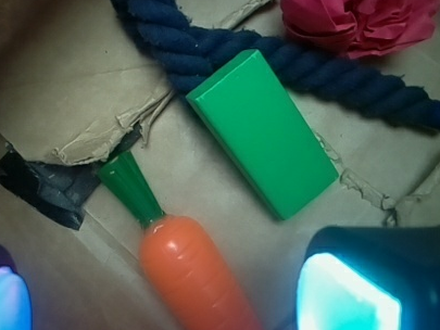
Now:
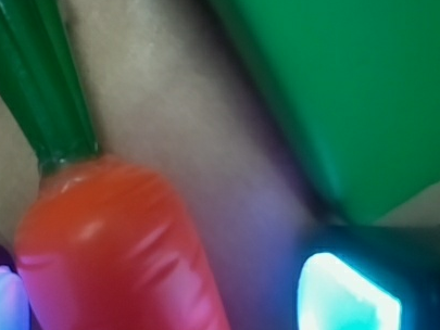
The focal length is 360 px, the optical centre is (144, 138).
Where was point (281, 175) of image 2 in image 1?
[257, 202]
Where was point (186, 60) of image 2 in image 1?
[208, 156]
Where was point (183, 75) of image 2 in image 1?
[208, 163]
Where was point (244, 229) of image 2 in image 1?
[245, 229]
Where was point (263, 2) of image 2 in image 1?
[236, 143]
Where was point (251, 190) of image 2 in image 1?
[245, 211]
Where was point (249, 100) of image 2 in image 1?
[238, 171]
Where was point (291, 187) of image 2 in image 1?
[262, 207]
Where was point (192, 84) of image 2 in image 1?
[213, 166]
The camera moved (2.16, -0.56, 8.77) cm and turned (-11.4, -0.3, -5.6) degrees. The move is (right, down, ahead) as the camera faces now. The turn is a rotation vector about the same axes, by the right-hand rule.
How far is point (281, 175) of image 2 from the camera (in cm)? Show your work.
Match in image 1: (257, 202)
Lens distortion: small
With the camera's turn undone = (257, 202) rotated by (11.4, 0.3, 5.6) degrees = (254, 140)
Shift in y = 140 - 175 = -35 px
Pixels from centre = 140 - 138 = 2 px
Depth = (focal length · move down - pixels from centre · move ahead) / shift = (360 · (-0.56) - 2 · 8.77) / (-35) = (-201.6 - 17.54) / (-35) = -219.14 / (-35) = 6.3 cm
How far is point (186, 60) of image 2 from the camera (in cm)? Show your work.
Match in image 1: (208, 156)
Lens distortion: small
With the camera's turn undone = (208, 156) rotated by (11.4, 0.3, 5.6) degrees = (212, 90)
Shift in y = 90 - 60 = 30 px
Pixels from centre = 90 - 138 = -48 px
Depth = (focal length · move down - pixels from centre · move ahead) / shift = (360 · (-0.56) - (-48) · 8.77) / 30 = (-201.6 - (-420.96)) / 30 = 219.36 / 30 = 7.3 cm
